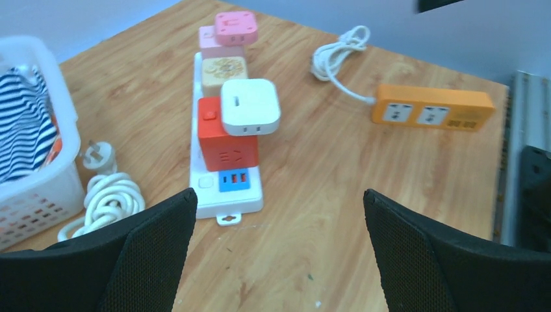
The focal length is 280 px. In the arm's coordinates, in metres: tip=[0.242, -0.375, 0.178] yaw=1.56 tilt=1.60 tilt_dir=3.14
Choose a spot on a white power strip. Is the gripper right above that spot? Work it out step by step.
White power strip: pixel (221, 205)
Going straight down, the gripper lands at: (280, 288)
Offset right in the picture: about -0.064 m
Offset up in the picture: about 0.073 m
Picture right, in the arm's axes = (cos(yaw), sin(yaw)) = (cos(1.56), sin(1.56)) = (0.011, 1.000)
Picture up, in the arm's axes = (-sin(yaw), cos(yaw)) = (-1.000, 0.011)
Move = offset right * picture right + offset up * picture up = -0.064 * (0.011, 1.000) + 0.073 * (-1.000, 0.011) = (-0.074, -0.063) m
New position = tip + move = (0.242, -0.375) + (-0.074, -0.063) = (0.168, -0.438) m
Distance to move = sqrt((-0.074)^2 + (-0.063)^2) = 0.097 m
Lined up (within 0.02 m)? 0.097 >= 0.02, so no
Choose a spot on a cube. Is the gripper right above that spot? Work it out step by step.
Cube: pixel (236, 27)
Going straight down, the gripper lands at: (280, 288)
Offset right in the picture: about -0.066 m
Offset up in the picture: about 0.297 m
Picture right, in the arm's axes = (cos(yaw), sin(yaw)) = (cos(1.56), sin(1.56)) = (0.011, 1.000)
Picture up, in the arm's axes = (-sin(yaw), cos(yaw)) = (-1.000, 0.011)
Move = offset right * picture right + offset up * picture up = -0.066 * (0.011, 1.000) + 0.297 * (-1.000, 0.011) = (-0.298, -0.063) m
New position = tip + move = (0.242, -0.375) + (-0.298, -0.063) = (-0.056, -0.438) m
Distance to move = sqrt((-0.298)^2 + (-0.063)^2) = 0.305 m
Lined up (within 0.02 m)? 0.305 >= 0.02, so no
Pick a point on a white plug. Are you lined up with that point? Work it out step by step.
White plug: pixel (249, 101)
Going straight down, the gripper lands at: (280, 288)
Offset right in the picture: about -0.034 m
Offset up in the picture: about 0.143 m
Picture right, in the arm's axes = (cos(yaw), sin(yaw)) = (cos(1.56), sin(1.56)) = (0.011, 1.000)
Picture up, in the arm's axes = (-sin(yaw), cos(yaw)) = (-1.000, 0.011)
Move = offset right * picture right + offset up * picture up = -0.034 * (0.011, 1.000) + 0.143 * (-1.000, 0.011) = (-0.143, -0.032) m
New position = tip + move = (0.242, -0.375) + (-0.143, -0.032) = (0.099, -0.407) m
Distance to move = sqrt((-0.143)^2 + (-0.032)^2) = 0.147 m
Lined up (within 0.02 m)? 0.147 >= 0.02, so no
